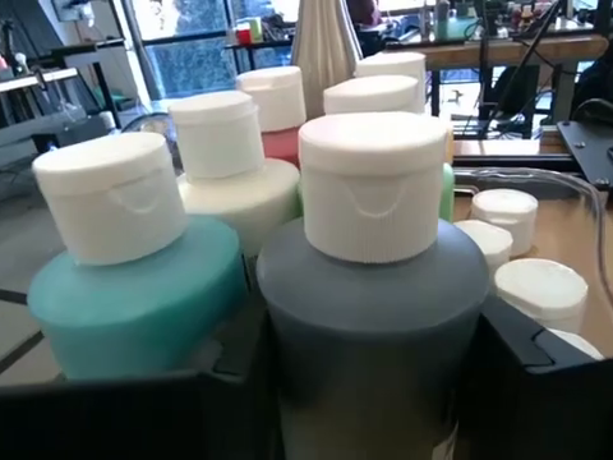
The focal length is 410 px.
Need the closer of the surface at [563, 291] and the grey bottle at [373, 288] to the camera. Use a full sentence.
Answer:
Of the surface at [563, 291] and the grey bottle at [373, 288], nearest the camera position is the grey bottle at [373, 288].
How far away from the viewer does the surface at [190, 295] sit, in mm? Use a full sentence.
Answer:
Along the camera's viewing axis, the surface at [190, 295] is 86 millimetres out.
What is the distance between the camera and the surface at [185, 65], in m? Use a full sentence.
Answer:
The distance from the camera to the surface at [185, 65] is 4.676 metres.
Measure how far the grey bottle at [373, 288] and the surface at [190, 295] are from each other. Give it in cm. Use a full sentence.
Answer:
The distance from the grey bottle at [373, 288] to the surface at [190, 295] is 3.8 centimetres.
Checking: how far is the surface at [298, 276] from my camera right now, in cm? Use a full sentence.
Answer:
The surface at [298, 276] lies at roughly 8.2 centimetres from the camera.
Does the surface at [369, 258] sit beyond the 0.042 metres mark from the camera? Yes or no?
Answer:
Yes.
